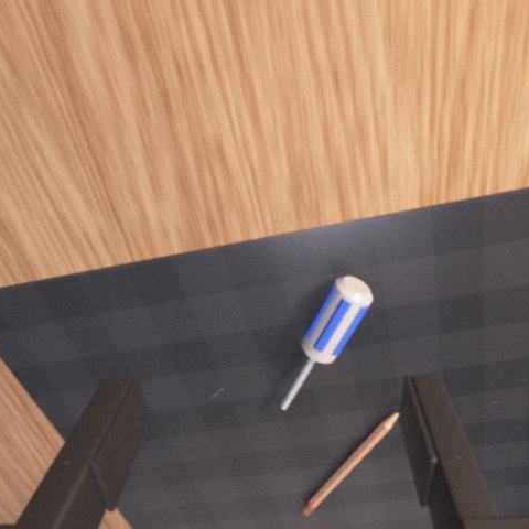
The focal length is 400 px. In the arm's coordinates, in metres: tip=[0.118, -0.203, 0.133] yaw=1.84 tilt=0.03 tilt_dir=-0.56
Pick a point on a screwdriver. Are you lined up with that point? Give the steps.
Screwdriver: at (332, 326)
Where the gripper would land: (289, 254)
Offset right in the image ≈ 0.022 m
Offset up in the image ≈ -0.030 m
Image right, in the arm's axes = (cos(yaw), sin(yaw)) = (cos(1.84), sin(1.84)) = (-0.266, 0.964)
Image up, in the arm's axes = (-sin(yaw), cos(yaw)) = (-0.964, -0.266)
Move = offset right · image right + offset up · image up = 0.022 · (-0.266, 0.964) + (-0.030) · (-0.964, -0.266) = (0.023, 0.029) m
Target = tip + move = (0.118, -0.203) + (0.023, 0.029) = (0.141, -0.174) m
Distance to move = √(0.023² + 0.029²) = 0.037 m
Lined up (within 0.02 m)? 0.037 ≥ 0.02, so no
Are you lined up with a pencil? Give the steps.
Pencil: at (349, 463)
Where the gripper would land: (289, 254)
Offset right in the image ≈ 0.040 m
Offset up in the image ≈ -0.164 m
Image right, in the arm's axes = (cos(yaw), sin(yaw)) = (cos(1.84), sin(1.84)) = (-0.266, 0.964)
Image up, in the arm's axes = (-sin(yaw), cos(yaw)) = (-0.964, -0.266)
Move = offset right · image right + offset up · image up = 0.040 · (-0.266, 0.964) + (-0.164) · (-0.964, -0.266) = (0.147, 0.082) m
Target = tip + move = (0.118, -0.203) + (0.147, 0.082) = (0.265, -0.121) m
Distance to move = √(0.147² + 0.082²) = 0.168 m
Lined up (within 0.02 m)? 0.168 ≥ 0.02, so no
